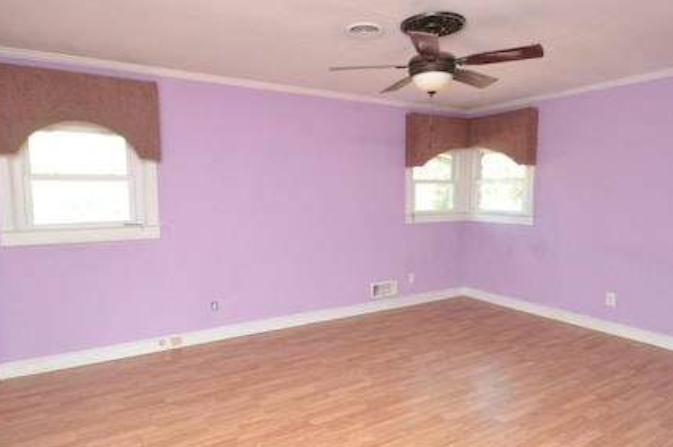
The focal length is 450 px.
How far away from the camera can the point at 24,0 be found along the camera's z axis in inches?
98.6

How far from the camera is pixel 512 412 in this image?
9.07 ft

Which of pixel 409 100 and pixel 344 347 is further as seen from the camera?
pixel 409 100

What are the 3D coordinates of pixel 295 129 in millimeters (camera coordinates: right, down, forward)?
(-391, -919, 4514)

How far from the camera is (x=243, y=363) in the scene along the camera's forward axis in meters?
3.68

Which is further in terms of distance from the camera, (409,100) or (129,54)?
(409,100)

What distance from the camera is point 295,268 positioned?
4.61 m

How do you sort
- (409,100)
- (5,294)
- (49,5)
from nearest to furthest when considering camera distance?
(49,5), (5,294), (409,100)

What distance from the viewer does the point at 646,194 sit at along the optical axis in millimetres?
3894

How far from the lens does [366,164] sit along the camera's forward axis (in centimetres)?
498

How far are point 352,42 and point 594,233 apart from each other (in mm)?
3041

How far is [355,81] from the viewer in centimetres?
419

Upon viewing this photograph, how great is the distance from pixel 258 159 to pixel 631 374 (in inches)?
141

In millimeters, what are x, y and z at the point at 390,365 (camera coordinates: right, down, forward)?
(438, 1135, 3583)

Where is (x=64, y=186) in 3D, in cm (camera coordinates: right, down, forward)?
(-209, -28, 366)

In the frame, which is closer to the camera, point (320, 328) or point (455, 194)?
point (320, 328)

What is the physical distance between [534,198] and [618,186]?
0.91m

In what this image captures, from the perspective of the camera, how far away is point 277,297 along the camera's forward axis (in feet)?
14.9

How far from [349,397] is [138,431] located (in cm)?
129

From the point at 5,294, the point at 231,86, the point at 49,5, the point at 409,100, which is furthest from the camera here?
the point at 409,100

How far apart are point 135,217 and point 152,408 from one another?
1614 millimetres

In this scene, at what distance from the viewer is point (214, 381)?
336 centimetres

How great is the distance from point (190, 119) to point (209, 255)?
1.20m
